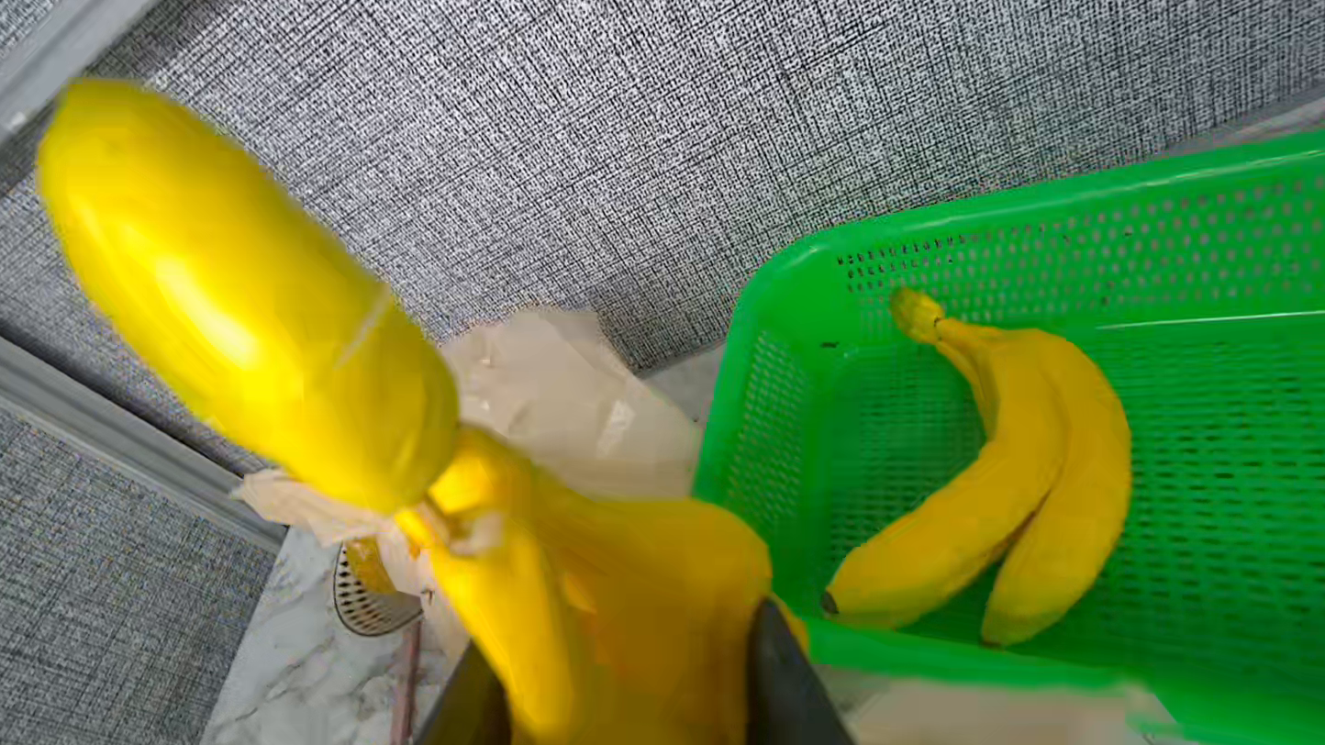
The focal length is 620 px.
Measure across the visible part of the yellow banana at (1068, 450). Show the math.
Real span ≈ 14.9 cm
Opposite edges: (1049, 625), (1080, 349)
Span in pixels = √((1080 - 1049)² + (625 - 349)²) = 278 px
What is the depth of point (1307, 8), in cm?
41.9
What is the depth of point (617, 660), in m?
0.081
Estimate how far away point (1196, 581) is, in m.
0.301
